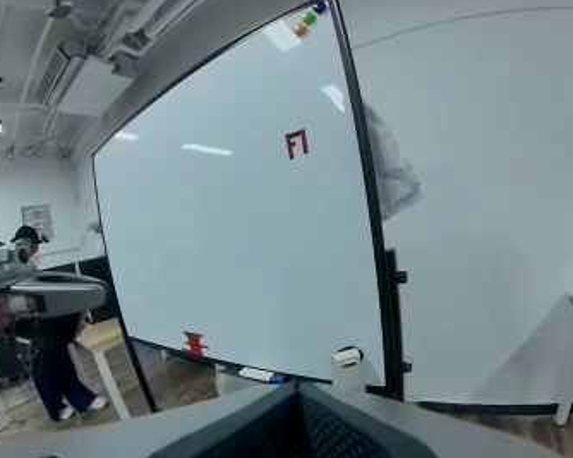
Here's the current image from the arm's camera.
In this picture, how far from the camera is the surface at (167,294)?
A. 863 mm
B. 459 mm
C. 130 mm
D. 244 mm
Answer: A
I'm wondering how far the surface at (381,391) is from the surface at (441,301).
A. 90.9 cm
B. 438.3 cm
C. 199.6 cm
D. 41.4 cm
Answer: A
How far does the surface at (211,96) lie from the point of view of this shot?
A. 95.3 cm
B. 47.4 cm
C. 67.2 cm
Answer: C
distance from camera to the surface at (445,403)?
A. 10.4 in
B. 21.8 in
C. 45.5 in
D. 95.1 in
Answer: C
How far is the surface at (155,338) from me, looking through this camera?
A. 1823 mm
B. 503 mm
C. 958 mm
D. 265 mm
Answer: C
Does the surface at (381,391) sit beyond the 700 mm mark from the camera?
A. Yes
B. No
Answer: B
